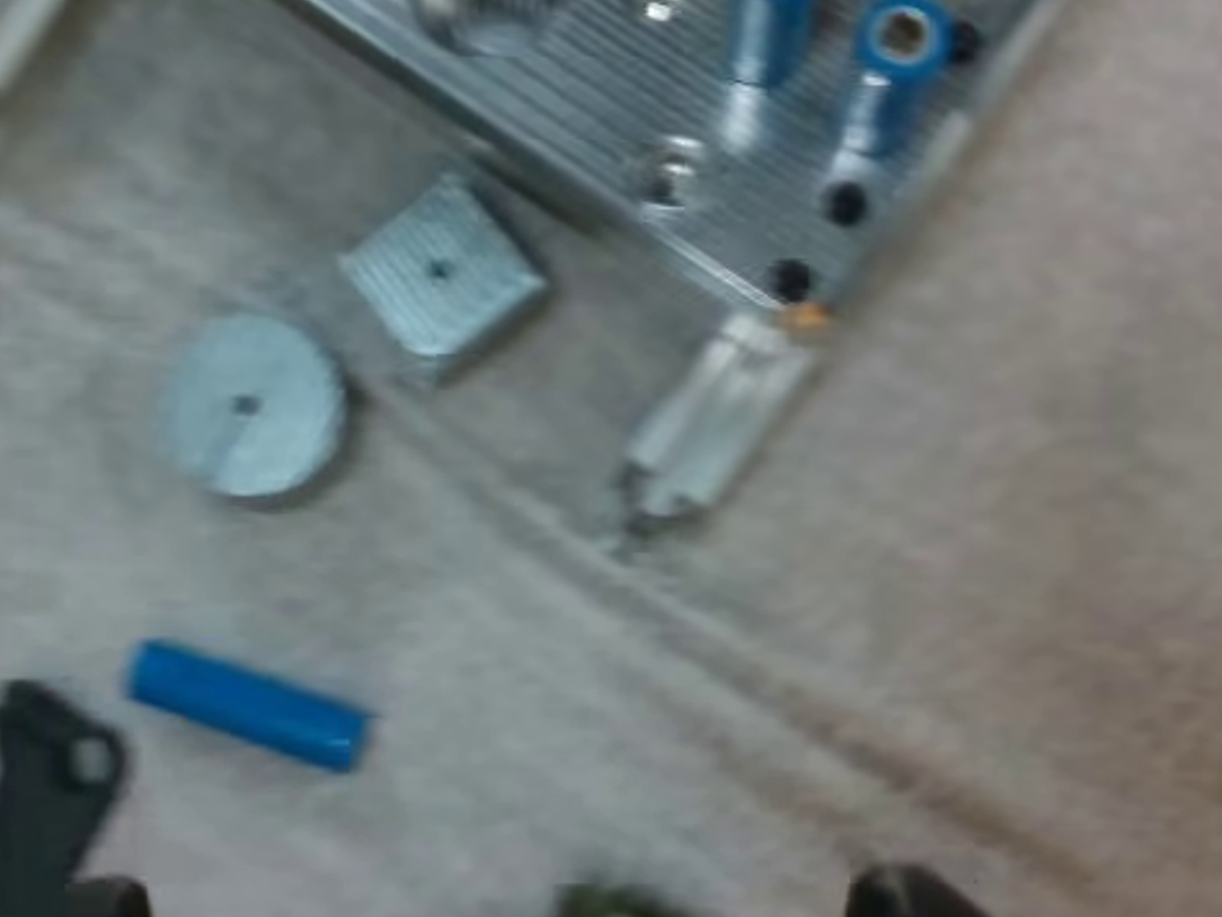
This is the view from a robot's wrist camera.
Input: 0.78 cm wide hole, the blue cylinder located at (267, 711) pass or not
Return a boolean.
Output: False
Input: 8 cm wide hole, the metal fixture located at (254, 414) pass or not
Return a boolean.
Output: True
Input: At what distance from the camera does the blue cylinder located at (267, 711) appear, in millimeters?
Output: Approximately 420 mm.
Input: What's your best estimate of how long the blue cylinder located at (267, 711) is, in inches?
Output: Approximately 2.6 in.
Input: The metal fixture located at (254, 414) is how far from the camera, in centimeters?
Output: Approximately 41.4 cm.
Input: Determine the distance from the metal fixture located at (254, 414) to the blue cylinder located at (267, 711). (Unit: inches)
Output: Approximately 3.1 in.
